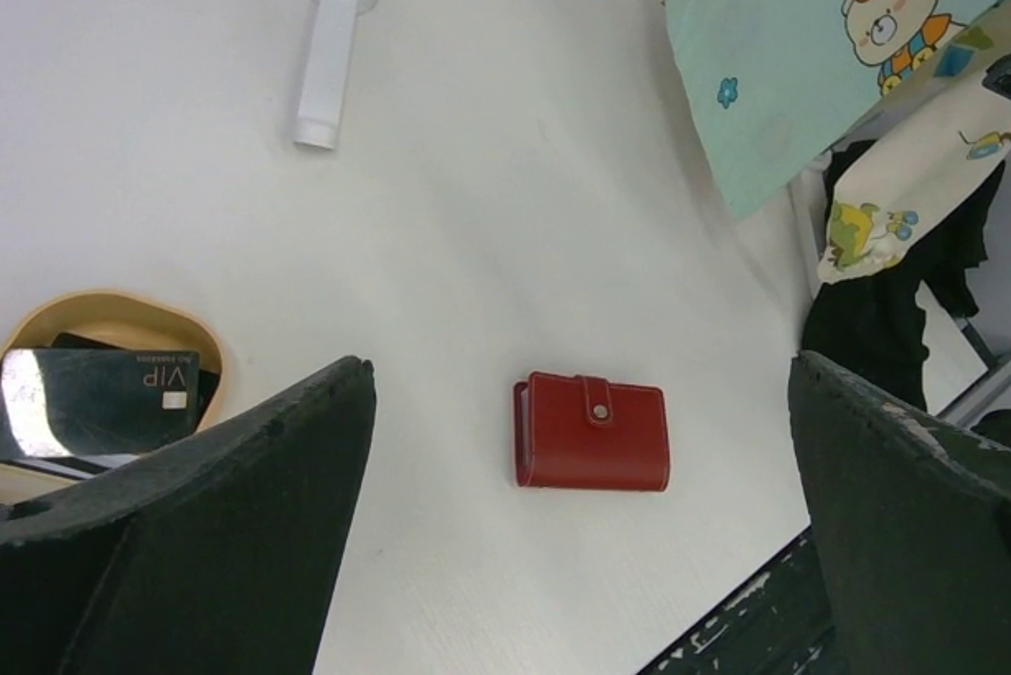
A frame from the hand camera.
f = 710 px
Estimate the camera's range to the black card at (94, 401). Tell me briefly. The camera is separated from the black card at (94, 401) by 35.6 cm.
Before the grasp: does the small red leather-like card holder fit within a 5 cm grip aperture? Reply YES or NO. NO
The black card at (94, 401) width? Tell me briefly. The width of the black card at (94, 401) is 5.2 cm.
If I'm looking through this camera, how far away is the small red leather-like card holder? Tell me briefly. The distance from the camera to the small red leather-like card holder is 48.0 cm.
